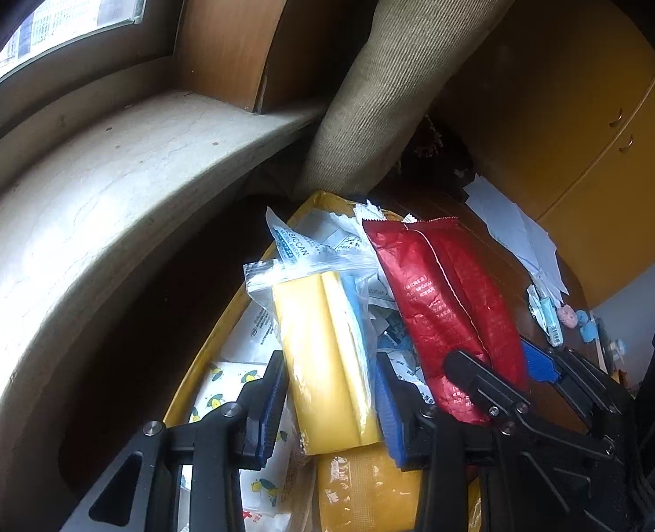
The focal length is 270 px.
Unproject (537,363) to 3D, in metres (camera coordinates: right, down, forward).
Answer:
(0.130, 0.057, 0.122)

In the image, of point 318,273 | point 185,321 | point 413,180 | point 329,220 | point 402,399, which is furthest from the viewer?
point 413,180

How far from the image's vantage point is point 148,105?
0.138 metres

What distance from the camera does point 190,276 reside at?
0.183 metres

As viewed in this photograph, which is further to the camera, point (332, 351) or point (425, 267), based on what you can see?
point (425, 267)

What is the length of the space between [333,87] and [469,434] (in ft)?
0.897

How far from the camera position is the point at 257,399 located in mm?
81

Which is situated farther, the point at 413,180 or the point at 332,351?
the point at 413,180

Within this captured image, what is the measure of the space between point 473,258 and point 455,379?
0.079m

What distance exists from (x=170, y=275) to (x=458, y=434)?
198 millimetres

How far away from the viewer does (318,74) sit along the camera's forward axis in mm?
185

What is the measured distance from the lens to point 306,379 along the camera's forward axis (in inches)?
4.01

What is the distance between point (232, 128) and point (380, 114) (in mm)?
106

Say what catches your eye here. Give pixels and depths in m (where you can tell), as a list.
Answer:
- yellow box [214, 345]: 0.131 m
- red foil packet [437, 302]: 0.128 m
- stone window sill [112, 182]
- clear zip bag [328, 358]

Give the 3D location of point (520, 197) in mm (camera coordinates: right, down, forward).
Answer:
(486, -184, 546)

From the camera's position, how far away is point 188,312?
16.8 centimetres

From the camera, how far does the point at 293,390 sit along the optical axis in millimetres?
102

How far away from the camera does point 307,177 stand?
0.225 meters
